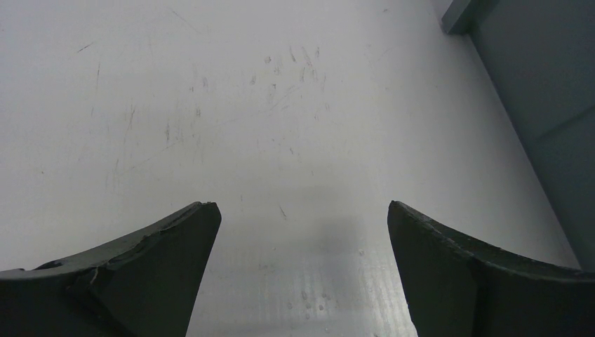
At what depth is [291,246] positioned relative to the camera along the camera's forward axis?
7.64 inches

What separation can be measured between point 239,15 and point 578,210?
11.13 inches

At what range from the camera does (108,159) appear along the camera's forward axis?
20.6 cm

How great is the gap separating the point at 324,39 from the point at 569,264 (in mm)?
236

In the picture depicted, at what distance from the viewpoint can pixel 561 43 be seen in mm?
184

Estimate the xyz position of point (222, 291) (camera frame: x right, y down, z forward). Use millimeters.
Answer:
(-48, 73, 184)

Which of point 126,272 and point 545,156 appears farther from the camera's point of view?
point 545,156

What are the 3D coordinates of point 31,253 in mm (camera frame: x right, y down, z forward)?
(-166, 50, 184)

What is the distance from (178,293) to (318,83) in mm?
176

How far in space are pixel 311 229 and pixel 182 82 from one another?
0.474 ft

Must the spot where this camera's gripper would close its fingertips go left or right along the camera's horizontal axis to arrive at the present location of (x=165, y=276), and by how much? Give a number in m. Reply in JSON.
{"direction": "left", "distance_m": 0.043}

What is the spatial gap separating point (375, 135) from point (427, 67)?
0.078 m

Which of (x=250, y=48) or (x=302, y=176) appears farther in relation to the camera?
(x=250, y=48)

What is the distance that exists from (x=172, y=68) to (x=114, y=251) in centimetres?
18.5

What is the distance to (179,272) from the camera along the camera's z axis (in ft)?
0.360

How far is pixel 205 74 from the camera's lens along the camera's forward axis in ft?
0.758

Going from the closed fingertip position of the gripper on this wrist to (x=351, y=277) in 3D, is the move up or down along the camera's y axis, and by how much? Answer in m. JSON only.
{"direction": "down", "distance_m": 0.048}

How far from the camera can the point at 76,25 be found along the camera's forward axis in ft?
0.789

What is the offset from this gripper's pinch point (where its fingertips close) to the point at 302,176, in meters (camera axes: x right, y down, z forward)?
(0.002, -0.015, 0.060)

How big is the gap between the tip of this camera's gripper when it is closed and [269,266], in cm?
6.0

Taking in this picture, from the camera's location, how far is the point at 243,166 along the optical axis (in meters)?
0.209

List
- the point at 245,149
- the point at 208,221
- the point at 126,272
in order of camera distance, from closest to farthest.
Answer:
the point at 126,272
the point at 208,221
the point at 245,149

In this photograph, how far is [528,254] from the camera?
199 mm

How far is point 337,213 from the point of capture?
0.202 meters

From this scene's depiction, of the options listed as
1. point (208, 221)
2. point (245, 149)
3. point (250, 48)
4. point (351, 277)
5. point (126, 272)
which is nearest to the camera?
point (126, 272)

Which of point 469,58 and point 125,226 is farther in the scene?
point 469,58

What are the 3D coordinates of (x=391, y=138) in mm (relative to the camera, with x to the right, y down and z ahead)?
(65, -24, 222)
